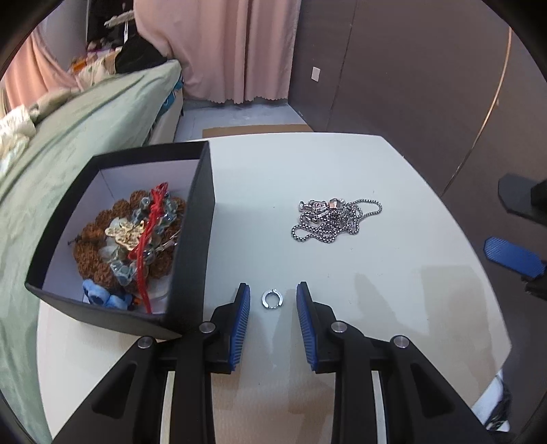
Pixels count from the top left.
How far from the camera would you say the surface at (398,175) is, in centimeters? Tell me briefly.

Seen from the camera, the surface at (398,175) lies at a depth of 22.3 centimeters.

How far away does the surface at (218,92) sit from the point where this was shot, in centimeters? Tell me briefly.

The surface at (218,92) has a depth from the camera of 125.0 centimeters.

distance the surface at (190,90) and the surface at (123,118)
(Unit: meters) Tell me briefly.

A string stretched from the surface at (190,90) to the surface at (123,118) would measure 1.213 meters.

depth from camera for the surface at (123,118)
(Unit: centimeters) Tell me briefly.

The distance from the camera to the surface at (123,118) is 32.5 centimeters.

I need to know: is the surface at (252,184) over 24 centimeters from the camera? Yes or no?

No.

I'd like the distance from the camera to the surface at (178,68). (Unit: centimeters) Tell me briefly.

The range from the camera to the surface at (178,68) is 87.5 centimeters.

